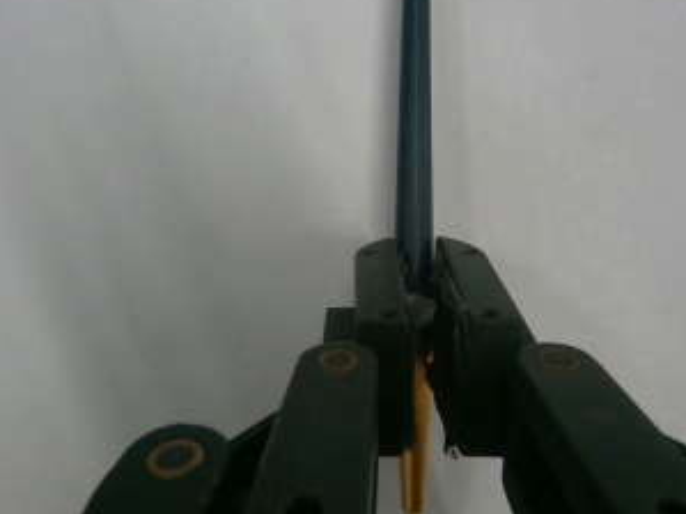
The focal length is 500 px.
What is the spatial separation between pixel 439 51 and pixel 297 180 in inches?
1.86

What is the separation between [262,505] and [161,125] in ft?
0.35

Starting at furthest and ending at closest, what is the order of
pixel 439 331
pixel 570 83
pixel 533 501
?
pixel 570 83
pixel 439 331
pixel 533 501

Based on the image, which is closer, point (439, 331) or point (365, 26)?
point (439, 331)

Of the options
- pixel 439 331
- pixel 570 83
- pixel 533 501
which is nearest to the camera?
pixel 533 501

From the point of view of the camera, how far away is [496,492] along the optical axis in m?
0.12

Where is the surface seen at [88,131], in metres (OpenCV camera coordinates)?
(-0.065, -0.032, 0.131)

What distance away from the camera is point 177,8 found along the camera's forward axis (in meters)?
0.13

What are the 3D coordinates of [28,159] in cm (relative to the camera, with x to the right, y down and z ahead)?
(-8.1, -2.5, 13.3)

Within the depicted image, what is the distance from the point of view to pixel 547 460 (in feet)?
0.19

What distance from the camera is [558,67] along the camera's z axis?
0.12 m

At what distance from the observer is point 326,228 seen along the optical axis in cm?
12.3

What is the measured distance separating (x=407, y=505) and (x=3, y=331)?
110mm

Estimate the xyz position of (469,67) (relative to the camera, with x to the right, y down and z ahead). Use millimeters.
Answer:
(31, -46, 121)

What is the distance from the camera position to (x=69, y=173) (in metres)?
0.13

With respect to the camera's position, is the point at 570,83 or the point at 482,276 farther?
the point at 570,83

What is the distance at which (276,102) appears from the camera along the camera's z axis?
0.413ft

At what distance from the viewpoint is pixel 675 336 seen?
0.11m

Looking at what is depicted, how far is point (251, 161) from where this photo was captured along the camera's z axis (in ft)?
0.41

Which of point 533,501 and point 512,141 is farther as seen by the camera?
point 512,141

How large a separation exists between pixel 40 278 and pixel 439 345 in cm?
10.5

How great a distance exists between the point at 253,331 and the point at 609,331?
8.6 cm
